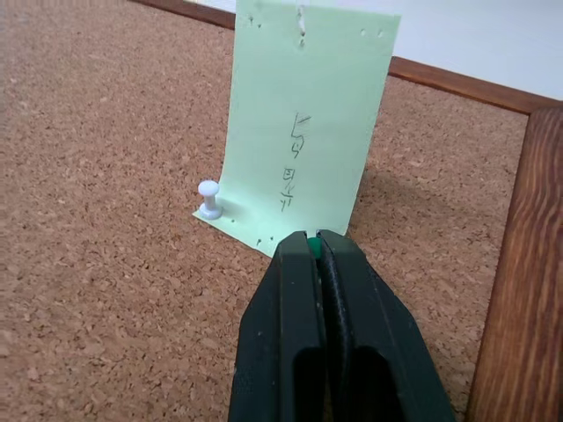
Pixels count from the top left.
How far is the white pushpin located at (208, 200) from me, looking through this camera in cm?
=> 11.3 centimeters
Estimate the distance from the camera to the spot at pixel (37, 342). In cm, please.
=> 9.1 centimeters
Quick one: depth of the pale green note located at (308, 124) in cm?
=> 10.2 centimeters
Please compare the spot at pixel (256, 92) and the spot at pixel (155, 25) and say which is nearer to the camera.
=> the spot at pixel (256, 92)
Find the depth of the spot at pixel (482, 403). In cm, please.
=> 8.3 centimeters
Check whether the distance from the camera to the spot at pixel (268, 252) exceeds 24 centimeters. Write 1 for yes and 0 for no.
=> 0
